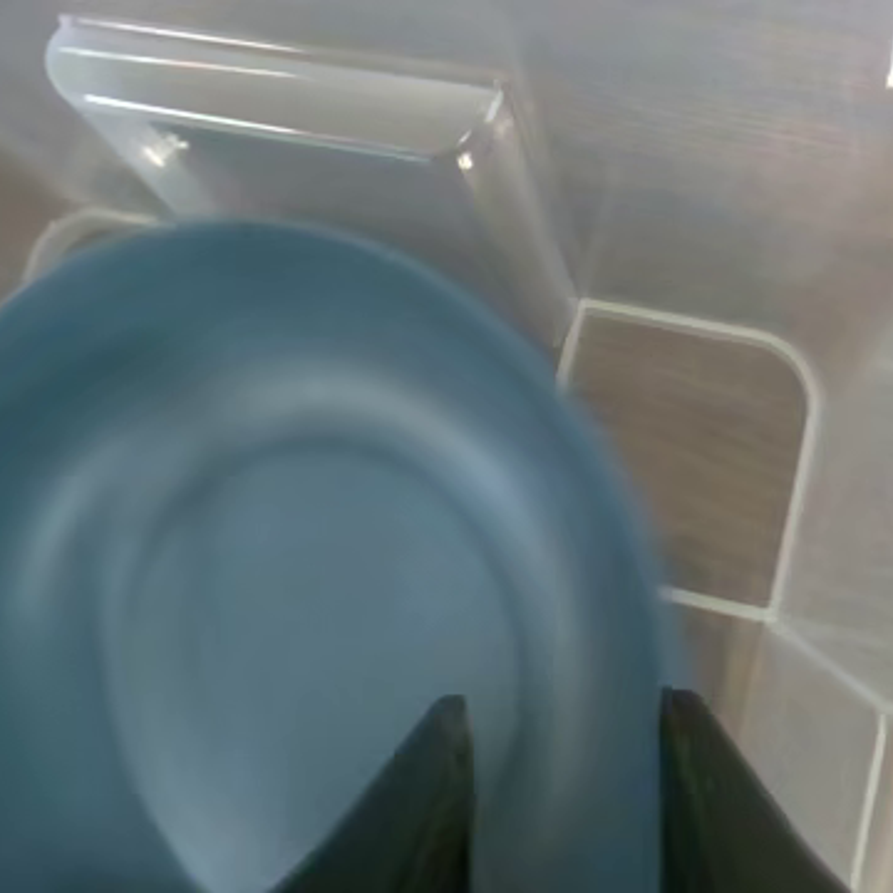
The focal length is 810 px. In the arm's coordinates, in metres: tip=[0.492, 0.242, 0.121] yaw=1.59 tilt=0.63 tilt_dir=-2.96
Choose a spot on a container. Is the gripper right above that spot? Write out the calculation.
Container: pixel (832, 214)
Going straight down, the gripper lands at: (601, 662)
Error right in the image ~ 0.067 m
Error up in the image ~ 0.127 m
Image right, in the arm's axes = (cos(yaw), sin(yaw)) = (cos(1.59), sin(1.59)) = (-0.019, 1.000)
Image up, in the arm's axes = (-sin(yaw), cos(yaw)) = (-1.000, -0.019)
Move = error right * image right + error up * image up = 0.067 * (-0.019, 1.000) + 0.127 * (-1.000, -0.019) = (-0.128, 0.065) m
New position = tip + move = (0.492, 0.242) + (-0.128, 0.065) = (0.364, 0.307) m
Length of the move = sqrt((-0.128)**2 + 0.065**2) = 0.144 m
Lined up (within 0.02 m)? 0.144 >= 0.02, so no
